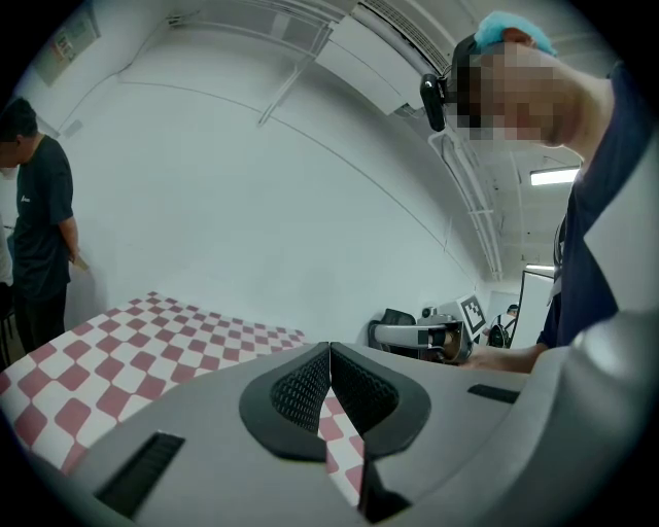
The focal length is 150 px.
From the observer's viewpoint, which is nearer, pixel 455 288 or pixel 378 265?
pixel 378 265

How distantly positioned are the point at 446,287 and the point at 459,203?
1556 millimetres

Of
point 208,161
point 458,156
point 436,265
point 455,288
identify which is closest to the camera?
point 208,161

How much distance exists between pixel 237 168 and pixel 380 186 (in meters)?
1.171

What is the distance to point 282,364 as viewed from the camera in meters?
0.073

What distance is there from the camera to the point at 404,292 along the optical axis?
1.541 meters

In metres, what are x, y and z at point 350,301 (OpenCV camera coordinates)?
(0.175, 0.300, 1.227)

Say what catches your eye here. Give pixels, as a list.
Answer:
- checked cloth (155,341)

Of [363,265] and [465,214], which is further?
[465,214]

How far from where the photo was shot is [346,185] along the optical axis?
1148 mm

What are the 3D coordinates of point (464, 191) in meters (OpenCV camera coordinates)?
(1.730, -0.920, 1.496)

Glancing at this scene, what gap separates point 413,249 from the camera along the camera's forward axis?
62.01 inches

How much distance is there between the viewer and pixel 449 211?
197.3 centimetres

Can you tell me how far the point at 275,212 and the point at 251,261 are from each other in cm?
34.2

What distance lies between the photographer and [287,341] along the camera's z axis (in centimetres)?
82.8

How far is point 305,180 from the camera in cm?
99.9

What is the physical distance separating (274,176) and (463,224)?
315.7 centimetres

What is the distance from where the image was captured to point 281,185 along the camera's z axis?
93.1 cm
